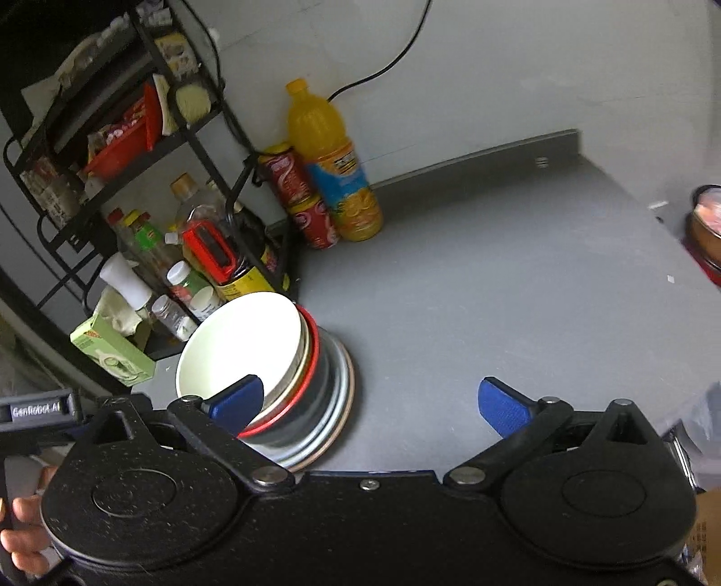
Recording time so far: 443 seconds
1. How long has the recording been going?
443 seconds
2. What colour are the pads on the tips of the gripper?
Dark blue
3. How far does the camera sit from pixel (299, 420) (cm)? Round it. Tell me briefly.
Pixel (299, 420) appears at a camera distance of 31 cm.
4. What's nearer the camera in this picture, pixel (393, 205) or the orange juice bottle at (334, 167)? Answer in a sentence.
Comparing pixel (393, 205) with the orange juice bottle at (334, 167), the nearer to the camera is the orange juice bottle at (334, 167).
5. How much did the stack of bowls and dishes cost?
I can't tell from the photo what the stack of bowls and dishes cost.
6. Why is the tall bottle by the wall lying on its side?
It isn't lying on its side; the tall bottle is standing upright next to the cans.
